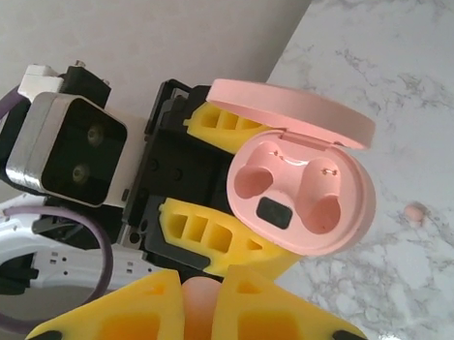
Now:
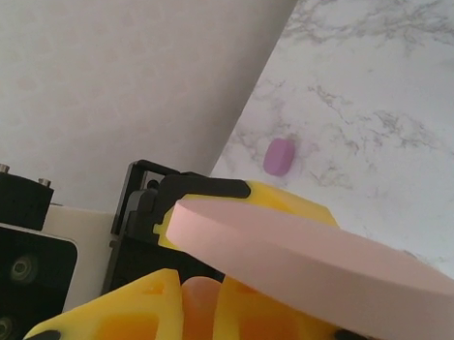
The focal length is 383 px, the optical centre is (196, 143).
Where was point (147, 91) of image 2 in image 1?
[180, 52]
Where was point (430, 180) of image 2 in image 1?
[446, 138]
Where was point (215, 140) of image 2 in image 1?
hidden
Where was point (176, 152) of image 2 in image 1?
hidden
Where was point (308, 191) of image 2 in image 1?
hidden
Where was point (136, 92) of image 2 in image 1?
[170, 52]
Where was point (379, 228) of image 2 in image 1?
[394, 181]
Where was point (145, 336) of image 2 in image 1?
on the gripper
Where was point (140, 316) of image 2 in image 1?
on the gripper
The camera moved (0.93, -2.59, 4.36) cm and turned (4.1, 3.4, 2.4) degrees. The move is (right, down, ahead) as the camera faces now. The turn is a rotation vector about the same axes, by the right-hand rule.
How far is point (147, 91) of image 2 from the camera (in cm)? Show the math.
In image 1: (180, 52)
Lens distortion: small
With the camera's turn undone = (180, 52) rotated by (-4.1, -3.4, -2.4) degrees = (154, 81)
Parallax in y = 81 - 91 = -10 px
Pixels from centre = 81 - 143 = -62 px
Depth = (focal length × move down - pixels from centre × move ahead) / parallax = (383 × (-2.59) - (-62) × 4.36) / (-10) = (-991.97 - (-270.32)) / (-10) = -721.65 / (-10) = 72.2 cm
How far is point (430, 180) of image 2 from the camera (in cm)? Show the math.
In image 1: (446, 138)
Lens distortion: small
With the camera's turn undone = (446, 138) rotated by (-4.1, -3.4, -2.4) degrees = (415, 155)
Parallax in y = 155 - 180 = -25 px
Pixels from centre = 155 - 143 = 12 px
Depth = (focal length × move down - pixels from centre × move ahead) / parallax = (383 × (-2.59) - 12 × 4.36) / (-25) = (-991.97 - 52.32) / (-25) = -1044.29 / (-25) = 41.8 cm
